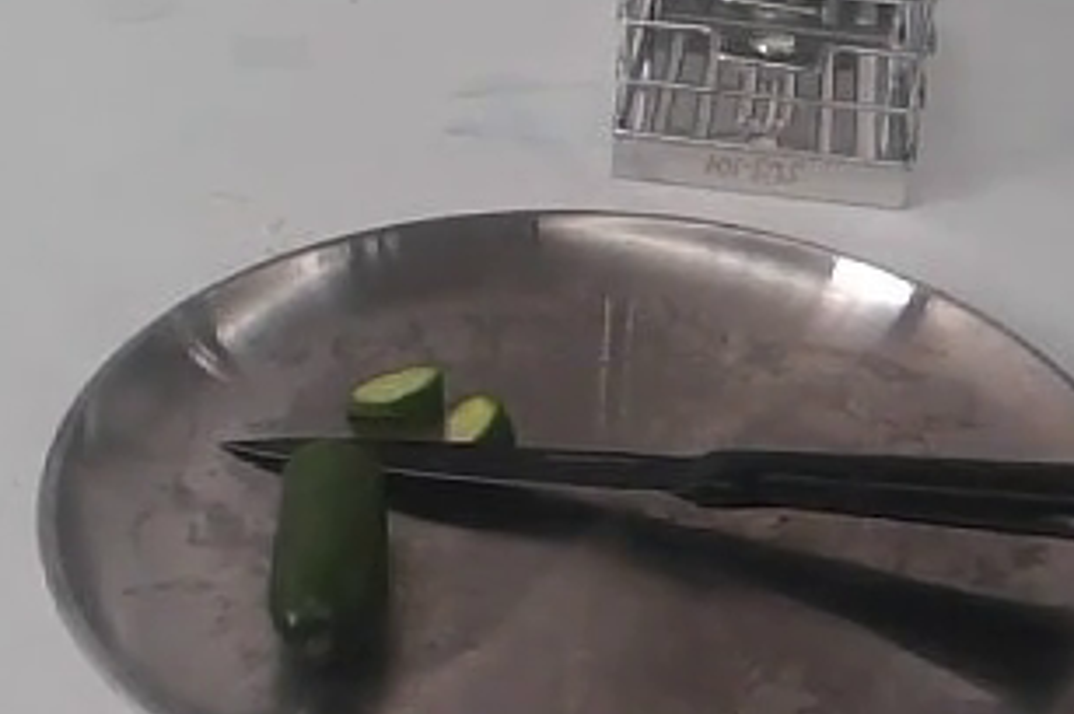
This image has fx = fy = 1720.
Judging by the image, how wide do you think the vegetable at (327, 554) is? [mm] Roughly is fine.
~24 mm
How far is the plate at (638, 684) away from the vegetable at (327, 554)? [mm] Roughly is fine.
~72 mm
